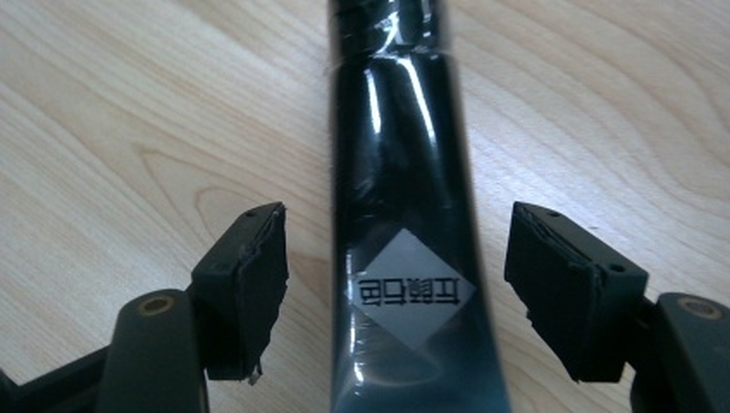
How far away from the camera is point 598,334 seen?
0.224 ft

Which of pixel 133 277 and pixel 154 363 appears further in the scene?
pixel 133 277

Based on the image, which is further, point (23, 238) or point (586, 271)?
point (23, 238)

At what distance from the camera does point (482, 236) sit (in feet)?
0.436

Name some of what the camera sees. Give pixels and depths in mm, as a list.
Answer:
- black tube (405,224): 106 mm

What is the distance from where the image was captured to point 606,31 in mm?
133

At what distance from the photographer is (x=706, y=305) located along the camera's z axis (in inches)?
2.45

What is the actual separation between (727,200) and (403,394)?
0.128 meters

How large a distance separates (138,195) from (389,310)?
0.106m

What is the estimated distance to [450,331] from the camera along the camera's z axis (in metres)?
0.104

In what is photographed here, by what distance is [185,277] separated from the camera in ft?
0.458

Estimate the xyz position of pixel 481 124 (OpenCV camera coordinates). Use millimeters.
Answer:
(42, -29, 135)

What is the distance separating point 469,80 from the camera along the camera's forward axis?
136 mm

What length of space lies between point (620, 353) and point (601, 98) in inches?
3.86

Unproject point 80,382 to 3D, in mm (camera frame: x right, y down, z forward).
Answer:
(-45, 28, 59)

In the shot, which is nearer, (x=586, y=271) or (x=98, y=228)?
(x=586, y=271)

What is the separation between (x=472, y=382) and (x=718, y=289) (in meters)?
0.096

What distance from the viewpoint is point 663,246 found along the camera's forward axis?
0.421ft
